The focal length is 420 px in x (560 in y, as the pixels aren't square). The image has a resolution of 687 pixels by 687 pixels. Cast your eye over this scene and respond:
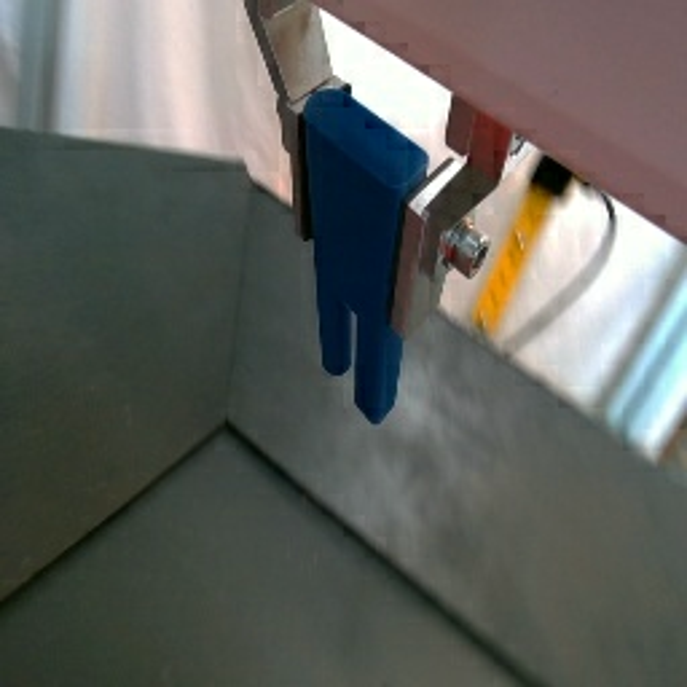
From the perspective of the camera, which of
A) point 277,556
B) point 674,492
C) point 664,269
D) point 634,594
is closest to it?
point 277,556

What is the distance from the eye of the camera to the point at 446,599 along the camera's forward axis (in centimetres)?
37.1

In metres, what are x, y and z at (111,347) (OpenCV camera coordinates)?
(-0.169, 0.001, 0.315)

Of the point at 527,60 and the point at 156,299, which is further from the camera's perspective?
the point at 156,299

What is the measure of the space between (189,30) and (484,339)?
0.526m

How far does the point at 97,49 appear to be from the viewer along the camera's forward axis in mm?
677

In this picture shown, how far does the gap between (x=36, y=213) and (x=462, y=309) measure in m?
0.442

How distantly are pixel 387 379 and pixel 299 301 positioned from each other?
312mm

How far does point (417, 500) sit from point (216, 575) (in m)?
0.189

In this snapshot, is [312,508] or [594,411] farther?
[594,411]

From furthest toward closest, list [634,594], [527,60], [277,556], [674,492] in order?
[674,492], [634,594], [277,556], [527,60]

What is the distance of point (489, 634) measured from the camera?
1.194 ft

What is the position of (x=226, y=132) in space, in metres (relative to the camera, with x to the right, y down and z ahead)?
(-0.157, -0.232, 0.606)

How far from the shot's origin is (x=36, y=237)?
27.6cm

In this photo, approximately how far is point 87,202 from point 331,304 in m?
0.249

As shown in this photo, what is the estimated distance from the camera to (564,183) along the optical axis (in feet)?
1.405

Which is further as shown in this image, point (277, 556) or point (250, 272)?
point (250, 272)

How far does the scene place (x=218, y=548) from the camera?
0.326m

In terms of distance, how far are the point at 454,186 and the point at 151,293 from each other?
12.28 inches

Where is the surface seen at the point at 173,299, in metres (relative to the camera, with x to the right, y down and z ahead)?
(-0.146, -0.032, 0.377)

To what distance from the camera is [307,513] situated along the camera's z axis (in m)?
0.393

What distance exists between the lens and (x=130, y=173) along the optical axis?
1.157 feet

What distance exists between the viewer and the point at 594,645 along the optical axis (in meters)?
0.364
